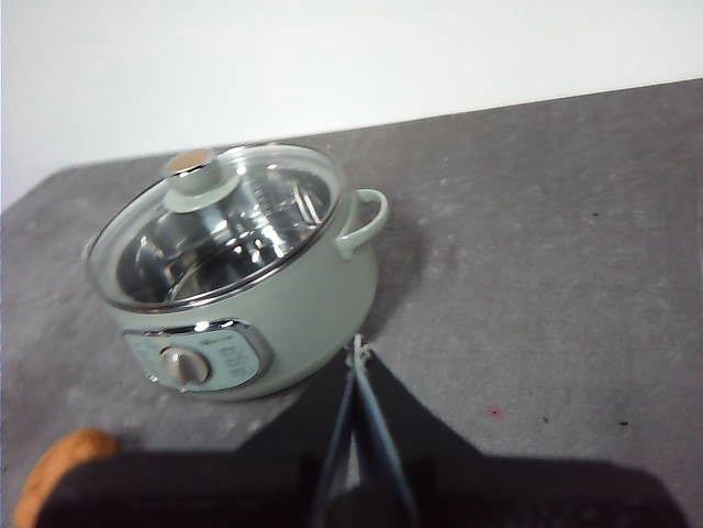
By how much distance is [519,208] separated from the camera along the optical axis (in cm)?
56.1

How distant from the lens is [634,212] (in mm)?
506

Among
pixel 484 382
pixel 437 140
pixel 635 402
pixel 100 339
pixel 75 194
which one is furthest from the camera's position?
pixel 75 194

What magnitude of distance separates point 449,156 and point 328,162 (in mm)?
265

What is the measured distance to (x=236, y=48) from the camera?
31.50 inches

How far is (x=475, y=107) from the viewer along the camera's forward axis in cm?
77.0

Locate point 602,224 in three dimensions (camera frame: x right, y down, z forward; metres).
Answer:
(0.246, -0.038, 0.506)

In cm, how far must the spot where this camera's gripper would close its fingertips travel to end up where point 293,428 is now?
4.9

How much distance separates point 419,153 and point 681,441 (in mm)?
488

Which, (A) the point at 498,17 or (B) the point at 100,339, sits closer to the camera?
(B) the point at 100,339

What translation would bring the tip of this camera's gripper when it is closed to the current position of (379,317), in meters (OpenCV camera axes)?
(0.019, 0.028, 0.355)

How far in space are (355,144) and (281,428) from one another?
28.60 inches

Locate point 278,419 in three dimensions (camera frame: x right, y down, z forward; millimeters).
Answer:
(-15, 29, 90)

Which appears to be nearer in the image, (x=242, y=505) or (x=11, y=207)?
(x=242, y=505)

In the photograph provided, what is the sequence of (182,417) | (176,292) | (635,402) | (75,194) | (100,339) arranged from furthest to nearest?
(75,194)
(100,339)
(176,292)
(182,417)
(635,402)

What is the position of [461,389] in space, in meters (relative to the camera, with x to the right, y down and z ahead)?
(0.083, 0.104, 0.404)

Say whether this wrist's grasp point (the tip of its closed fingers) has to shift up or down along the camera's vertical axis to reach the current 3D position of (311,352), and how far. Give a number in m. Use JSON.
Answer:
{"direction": "down", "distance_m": 0.050}

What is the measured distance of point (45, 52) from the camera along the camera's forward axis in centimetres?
89.1

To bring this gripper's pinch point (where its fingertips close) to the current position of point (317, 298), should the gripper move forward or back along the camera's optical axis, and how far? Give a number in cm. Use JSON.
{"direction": "forward", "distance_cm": 26.6}

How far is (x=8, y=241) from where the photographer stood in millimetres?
834

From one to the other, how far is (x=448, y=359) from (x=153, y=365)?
246 millimetres

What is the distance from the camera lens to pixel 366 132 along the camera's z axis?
0.807m

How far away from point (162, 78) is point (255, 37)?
207 mm

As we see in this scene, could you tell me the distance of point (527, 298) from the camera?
18.00 inches

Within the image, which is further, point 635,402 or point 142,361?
point 142,361

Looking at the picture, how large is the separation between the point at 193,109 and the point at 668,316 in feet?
2.647

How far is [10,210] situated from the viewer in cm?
93.9
